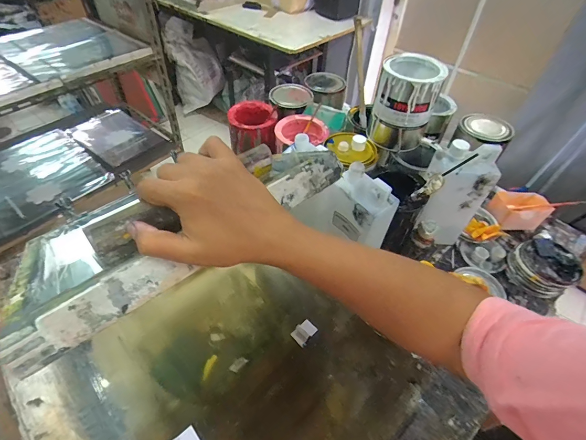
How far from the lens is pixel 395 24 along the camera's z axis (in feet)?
6.214

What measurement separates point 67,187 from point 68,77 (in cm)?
40.5

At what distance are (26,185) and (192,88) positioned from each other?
1.381 m

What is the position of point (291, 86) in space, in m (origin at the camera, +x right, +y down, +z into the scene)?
(-0.004, -0.328, 0.781)

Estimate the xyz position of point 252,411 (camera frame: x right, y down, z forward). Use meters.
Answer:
(-0.077, 0.361, 0.598)

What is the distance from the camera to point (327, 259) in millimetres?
303

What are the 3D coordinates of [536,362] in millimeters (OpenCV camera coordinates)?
(198, 115, 258)

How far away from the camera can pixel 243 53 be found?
171.4cm

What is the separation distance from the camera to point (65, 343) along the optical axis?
247mm

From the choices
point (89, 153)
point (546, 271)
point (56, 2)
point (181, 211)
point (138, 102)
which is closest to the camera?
point (181, 211)

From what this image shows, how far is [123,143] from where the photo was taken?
137.2cm

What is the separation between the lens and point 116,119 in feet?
5.009

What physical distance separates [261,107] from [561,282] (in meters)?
0.682

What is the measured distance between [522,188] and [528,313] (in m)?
2.027

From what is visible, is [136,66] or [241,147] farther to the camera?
[136,66]

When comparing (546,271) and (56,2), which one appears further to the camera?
(56,2)

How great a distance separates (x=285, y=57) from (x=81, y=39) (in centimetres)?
89.8

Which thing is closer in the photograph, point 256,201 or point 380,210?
point 256,201

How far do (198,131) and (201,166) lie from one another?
7.799ft

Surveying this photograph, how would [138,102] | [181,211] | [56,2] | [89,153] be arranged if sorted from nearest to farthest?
[181,211] → [89,153] → [56,2] → [138,102]

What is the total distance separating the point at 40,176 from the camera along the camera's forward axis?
1.247 m

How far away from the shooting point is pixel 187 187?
268mm

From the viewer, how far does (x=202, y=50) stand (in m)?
2.214
